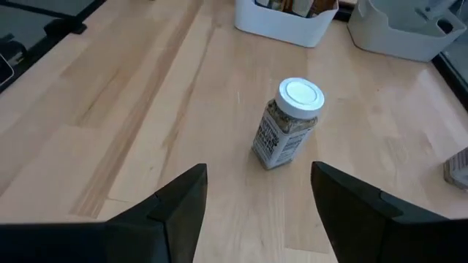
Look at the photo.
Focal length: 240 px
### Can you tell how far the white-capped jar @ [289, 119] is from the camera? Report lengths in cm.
22.6 cm

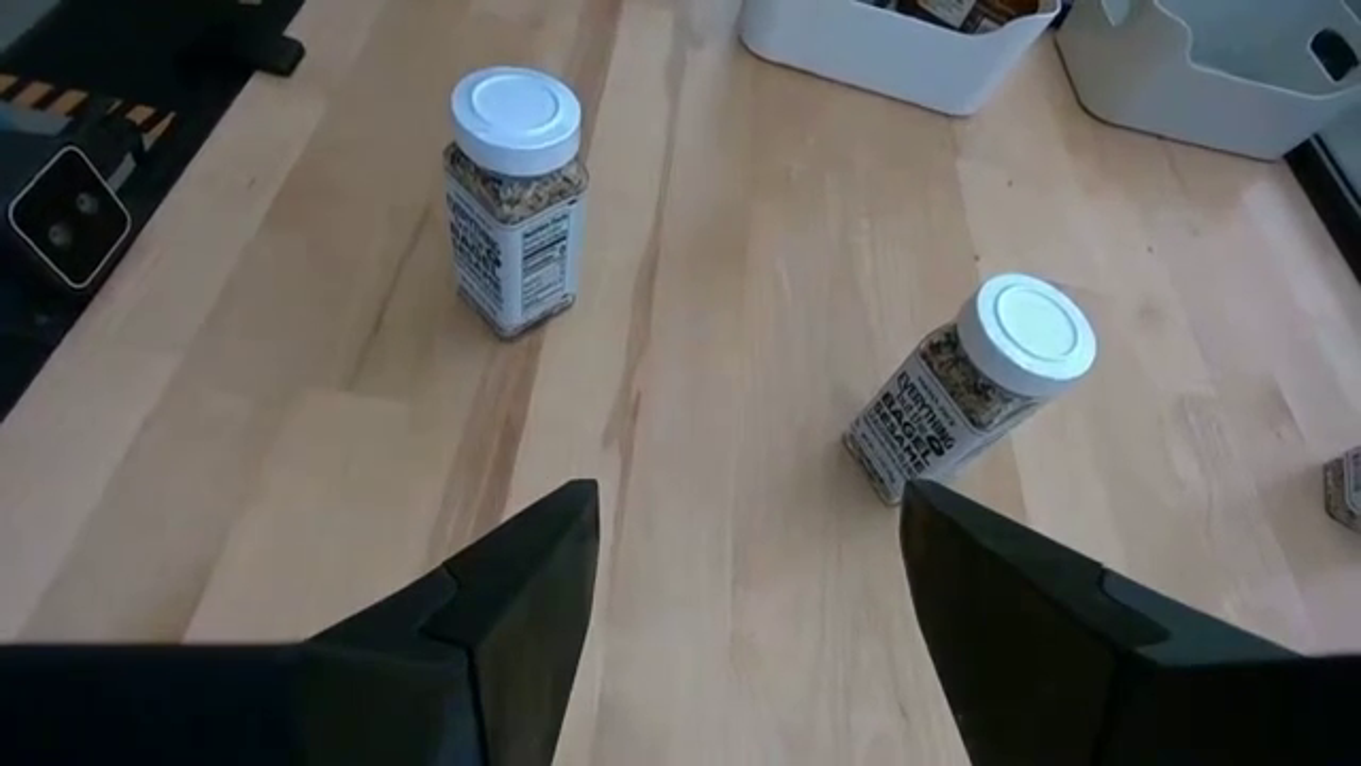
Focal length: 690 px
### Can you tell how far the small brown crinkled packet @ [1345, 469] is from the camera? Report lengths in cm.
35.7 cm

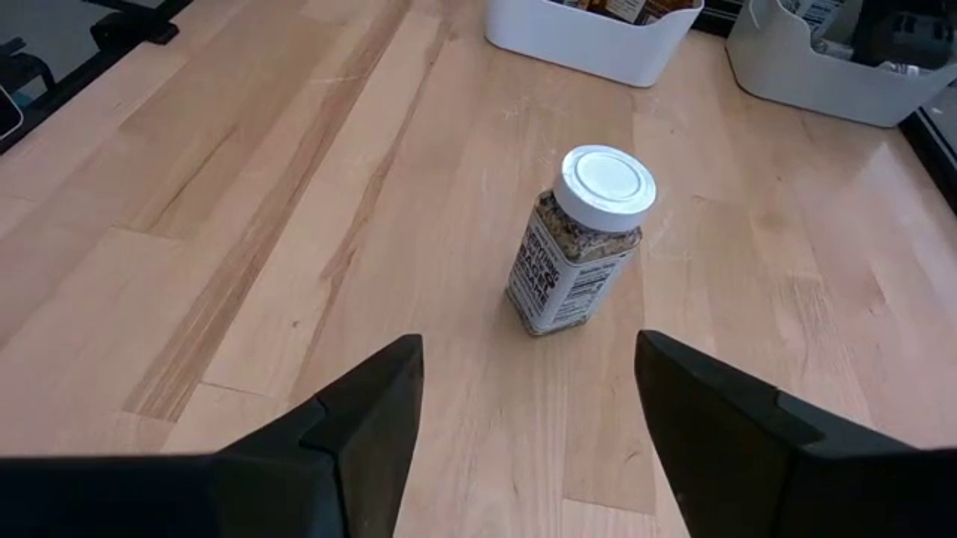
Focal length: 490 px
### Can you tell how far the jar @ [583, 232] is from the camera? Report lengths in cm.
21.9 cm

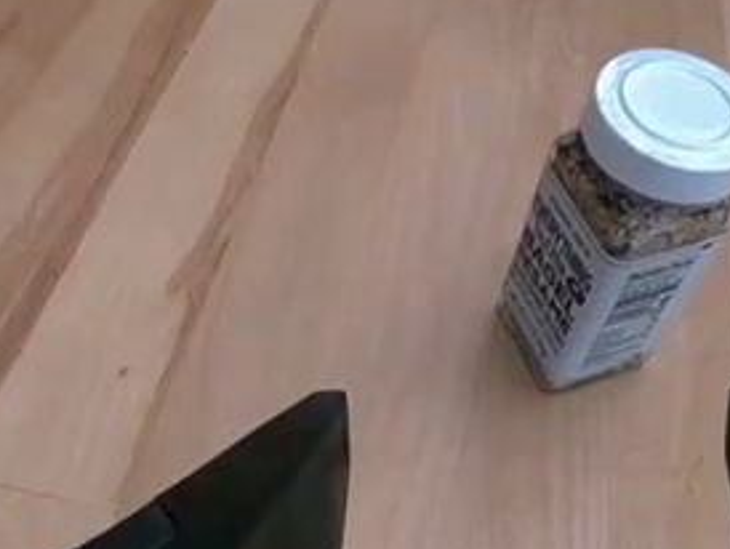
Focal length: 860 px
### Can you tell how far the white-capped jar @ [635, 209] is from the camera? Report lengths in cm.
22.0 cm

